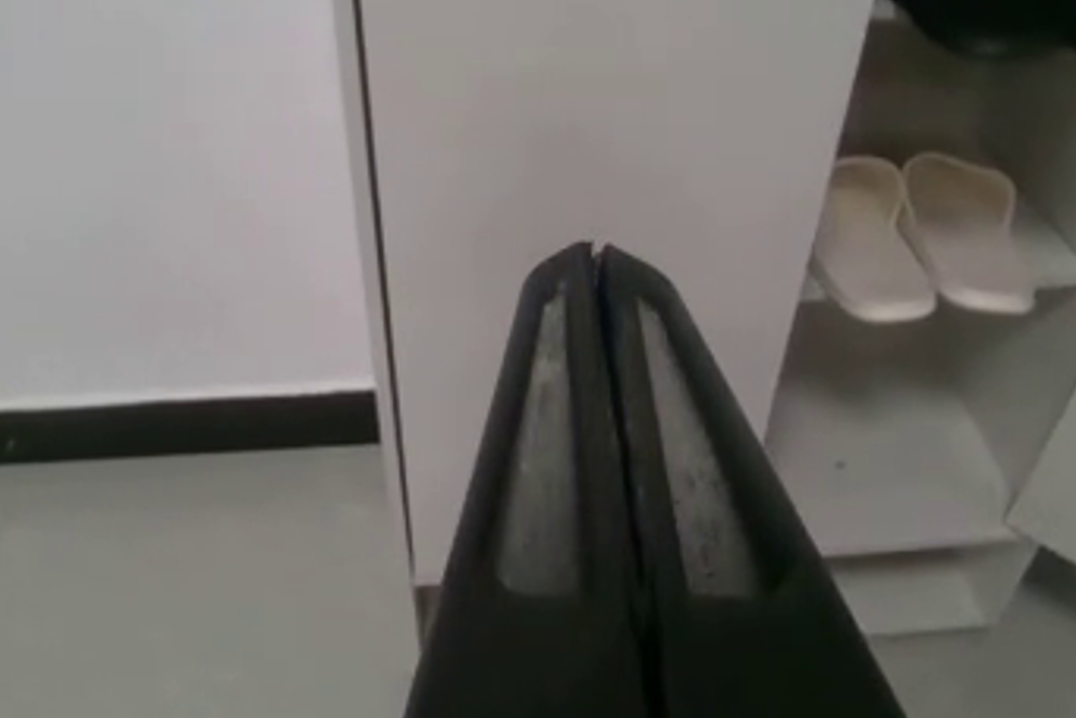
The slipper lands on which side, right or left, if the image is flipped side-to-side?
left
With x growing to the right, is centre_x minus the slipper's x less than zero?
yes
